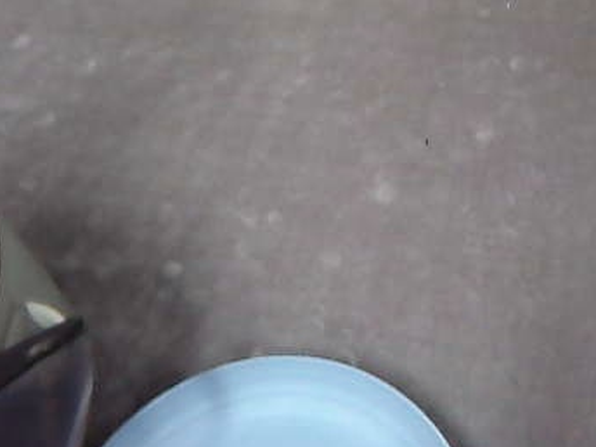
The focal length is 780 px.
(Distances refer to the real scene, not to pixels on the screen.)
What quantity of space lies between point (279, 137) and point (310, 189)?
0.192 ft

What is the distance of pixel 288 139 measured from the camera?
563 mm

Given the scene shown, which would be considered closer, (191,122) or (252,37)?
(191,122)

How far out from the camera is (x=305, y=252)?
1.623ft

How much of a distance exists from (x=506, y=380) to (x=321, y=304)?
0.382ft

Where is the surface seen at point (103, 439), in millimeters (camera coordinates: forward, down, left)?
(434, 115, 103)

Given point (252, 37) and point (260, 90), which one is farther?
point (252, 37)

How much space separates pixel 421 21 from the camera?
0.629 m

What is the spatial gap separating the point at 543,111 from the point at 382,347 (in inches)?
8.68

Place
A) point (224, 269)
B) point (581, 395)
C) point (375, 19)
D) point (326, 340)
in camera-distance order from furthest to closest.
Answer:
point (375, 19)
point (224, 269)
point (326, 340)
point (581, 395)

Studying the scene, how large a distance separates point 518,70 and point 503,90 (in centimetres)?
2.6

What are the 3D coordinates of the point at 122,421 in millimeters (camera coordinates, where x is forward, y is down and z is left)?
(438, 107, 94)

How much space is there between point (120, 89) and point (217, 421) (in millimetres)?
311

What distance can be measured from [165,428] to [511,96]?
0.331 metres

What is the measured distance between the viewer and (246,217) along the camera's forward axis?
1.707 feet

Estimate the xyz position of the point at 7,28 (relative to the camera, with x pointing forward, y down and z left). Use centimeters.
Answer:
(70.1, -17.1, 25.1)

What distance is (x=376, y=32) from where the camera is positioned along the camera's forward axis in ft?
2.063

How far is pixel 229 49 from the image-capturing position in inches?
25.20

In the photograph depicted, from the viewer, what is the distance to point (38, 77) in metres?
0.650

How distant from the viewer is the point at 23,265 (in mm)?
367

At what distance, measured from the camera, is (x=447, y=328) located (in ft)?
1.454

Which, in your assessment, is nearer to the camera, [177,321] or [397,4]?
[177,321]

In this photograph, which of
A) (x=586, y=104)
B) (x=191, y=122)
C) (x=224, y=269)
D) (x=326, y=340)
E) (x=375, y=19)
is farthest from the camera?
(x=375, y=19)
